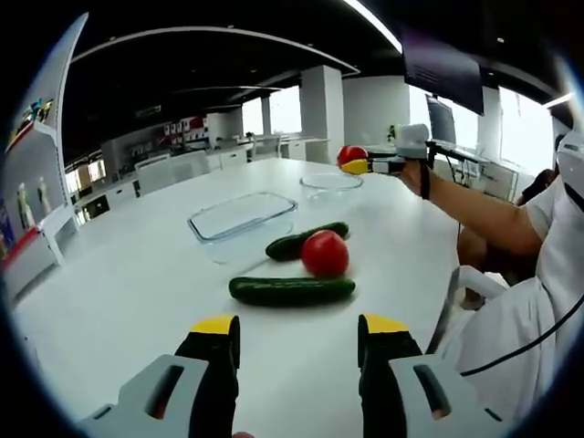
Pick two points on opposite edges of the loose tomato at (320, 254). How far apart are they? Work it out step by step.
True size ≈ 6.5 cm
Opposite edges: (301, 254), (349, 254)
Size in the image = 349 − 301 = 48 px
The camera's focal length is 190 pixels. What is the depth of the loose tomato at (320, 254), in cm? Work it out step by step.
Distance from the camera = focal length × true size ÷ size in the image = 190 × 6.5 ÷ 48 = 25.7 cm
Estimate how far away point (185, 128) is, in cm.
522.7
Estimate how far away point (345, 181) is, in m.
0.53
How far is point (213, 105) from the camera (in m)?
5.54
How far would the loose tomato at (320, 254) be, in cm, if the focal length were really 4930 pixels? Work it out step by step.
Distance from the camera = focal length × true size ÷ size in the image = 4930 × 6.5 ÷ 48 = 667.6 cm
